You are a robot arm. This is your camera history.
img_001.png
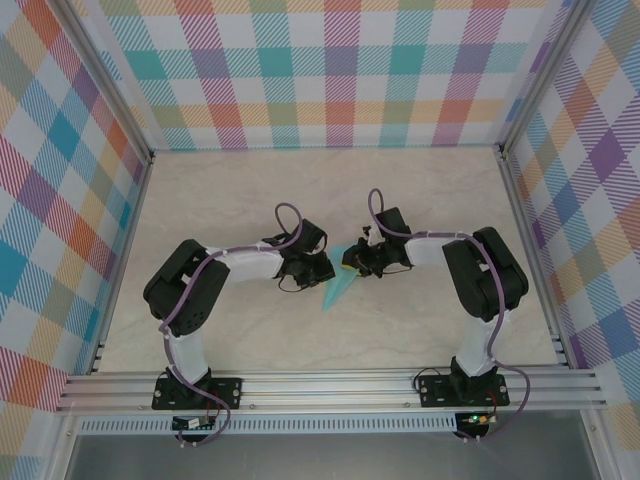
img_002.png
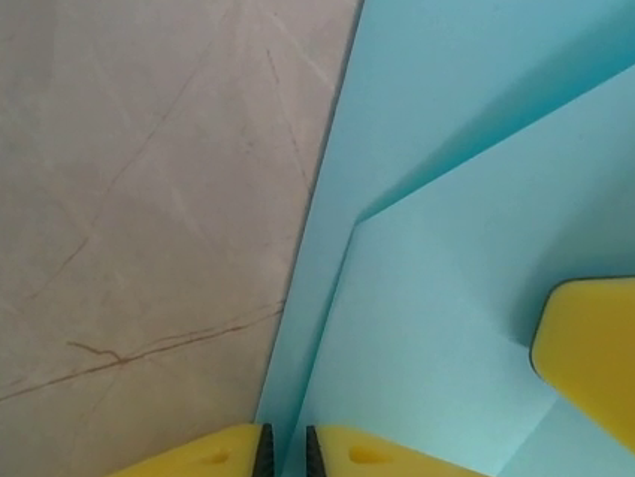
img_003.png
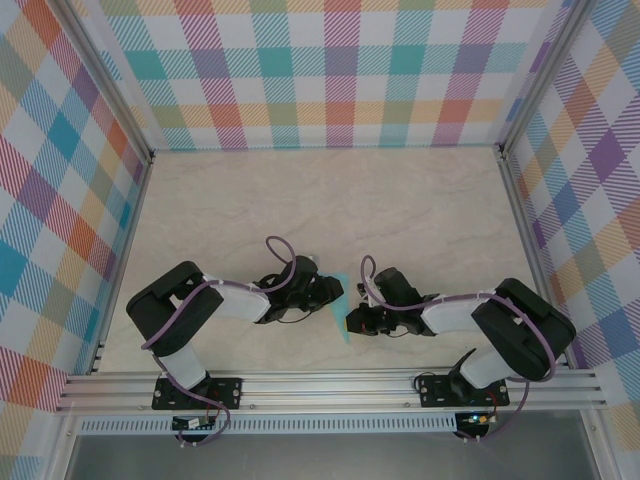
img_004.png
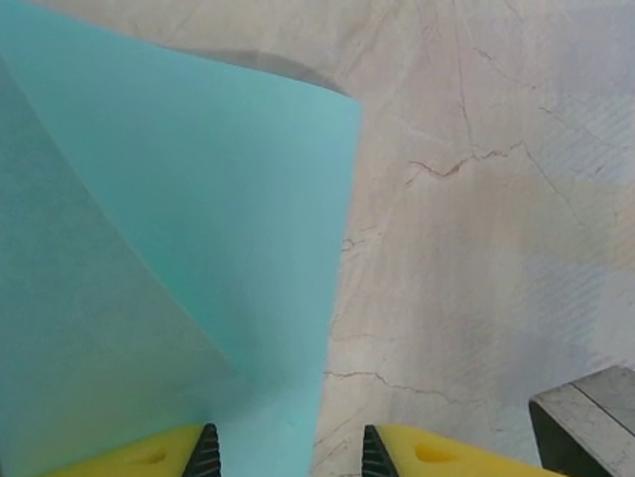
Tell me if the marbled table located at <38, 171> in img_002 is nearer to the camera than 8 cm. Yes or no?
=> yes
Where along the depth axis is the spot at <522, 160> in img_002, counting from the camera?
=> 10.4 cm
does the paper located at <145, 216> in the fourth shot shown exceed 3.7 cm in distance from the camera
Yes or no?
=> yes
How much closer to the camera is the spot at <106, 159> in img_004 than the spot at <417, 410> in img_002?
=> 3.2 cm
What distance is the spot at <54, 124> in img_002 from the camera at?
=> 6.3 cm
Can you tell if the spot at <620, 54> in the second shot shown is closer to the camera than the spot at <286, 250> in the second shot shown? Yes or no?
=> no
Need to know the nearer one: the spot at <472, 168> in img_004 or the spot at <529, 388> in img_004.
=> the spot at <472, 168> in img_004
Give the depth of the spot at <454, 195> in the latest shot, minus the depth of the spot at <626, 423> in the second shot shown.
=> 7.5 cm
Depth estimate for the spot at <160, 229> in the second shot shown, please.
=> 7.4 cm
